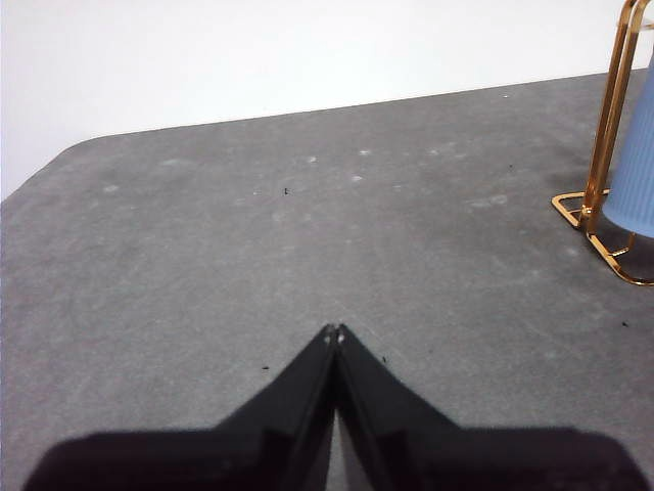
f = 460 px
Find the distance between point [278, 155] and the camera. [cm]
56.8 centimeters
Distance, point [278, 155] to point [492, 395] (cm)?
40.2 centimeters
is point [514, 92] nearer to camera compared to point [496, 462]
No
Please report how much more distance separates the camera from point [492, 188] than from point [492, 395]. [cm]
19.2 centimeters
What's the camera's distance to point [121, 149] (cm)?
65.5 centimeters
